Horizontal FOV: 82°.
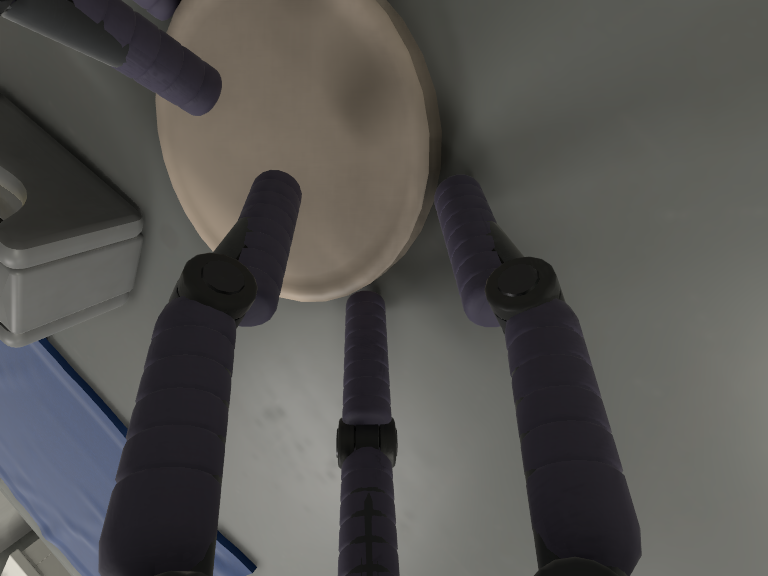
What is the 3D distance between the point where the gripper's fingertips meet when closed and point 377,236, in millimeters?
13

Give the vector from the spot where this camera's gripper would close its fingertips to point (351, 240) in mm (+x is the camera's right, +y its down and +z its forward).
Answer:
(-6, -7, 15)

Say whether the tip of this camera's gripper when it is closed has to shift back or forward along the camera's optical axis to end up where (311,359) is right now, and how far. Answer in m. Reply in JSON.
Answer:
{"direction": "forward", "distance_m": 0.058}

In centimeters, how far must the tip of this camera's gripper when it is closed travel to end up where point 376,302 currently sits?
2.5

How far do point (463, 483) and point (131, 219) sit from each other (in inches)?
7.05

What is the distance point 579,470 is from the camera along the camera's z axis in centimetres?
6.1

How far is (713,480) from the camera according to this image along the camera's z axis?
13.0 centimetres

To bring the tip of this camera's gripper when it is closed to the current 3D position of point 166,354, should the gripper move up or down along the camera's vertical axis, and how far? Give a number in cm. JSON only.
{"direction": "down", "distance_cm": 1.9}

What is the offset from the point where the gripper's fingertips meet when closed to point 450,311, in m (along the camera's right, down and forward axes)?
(0.027, 0.017, 0.020)

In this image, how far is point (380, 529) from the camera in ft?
0.336

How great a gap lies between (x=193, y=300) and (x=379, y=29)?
8.6cm

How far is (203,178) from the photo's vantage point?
0.165 meters

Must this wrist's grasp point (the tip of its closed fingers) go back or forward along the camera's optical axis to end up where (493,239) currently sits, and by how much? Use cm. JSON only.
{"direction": "back", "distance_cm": 2.8}

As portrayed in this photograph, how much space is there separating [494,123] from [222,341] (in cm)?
9.2

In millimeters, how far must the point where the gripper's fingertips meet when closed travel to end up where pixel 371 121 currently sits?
39

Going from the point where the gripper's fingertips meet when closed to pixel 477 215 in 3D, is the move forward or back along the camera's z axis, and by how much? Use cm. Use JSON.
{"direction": "back", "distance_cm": 2.1}

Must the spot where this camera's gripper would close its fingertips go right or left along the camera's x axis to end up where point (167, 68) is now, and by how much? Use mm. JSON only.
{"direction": "left", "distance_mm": 47}

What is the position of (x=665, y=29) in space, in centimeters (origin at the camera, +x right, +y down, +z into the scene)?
(6.3, -5.8, 9.9)

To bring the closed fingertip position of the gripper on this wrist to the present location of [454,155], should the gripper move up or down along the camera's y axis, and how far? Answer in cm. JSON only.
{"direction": "up", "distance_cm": 3.0}

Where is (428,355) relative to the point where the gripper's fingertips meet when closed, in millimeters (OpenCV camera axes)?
(21, 33, 30)
